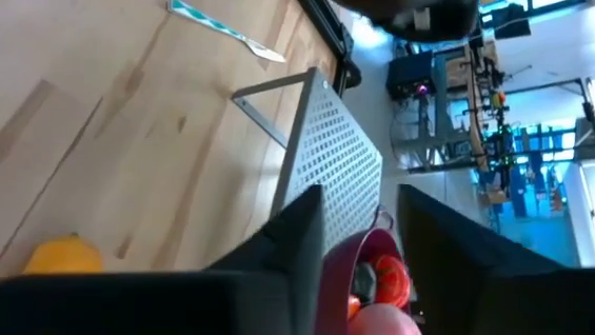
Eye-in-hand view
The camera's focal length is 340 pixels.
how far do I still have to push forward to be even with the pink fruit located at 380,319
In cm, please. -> 11.4
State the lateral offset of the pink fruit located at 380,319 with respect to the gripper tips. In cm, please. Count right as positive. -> 2.6
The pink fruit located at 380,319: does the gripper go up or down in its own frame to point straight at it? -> down
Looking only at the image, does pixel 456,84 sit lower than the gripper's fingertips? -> no
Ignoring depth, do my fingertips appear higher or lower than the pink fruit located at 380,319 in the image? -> higher
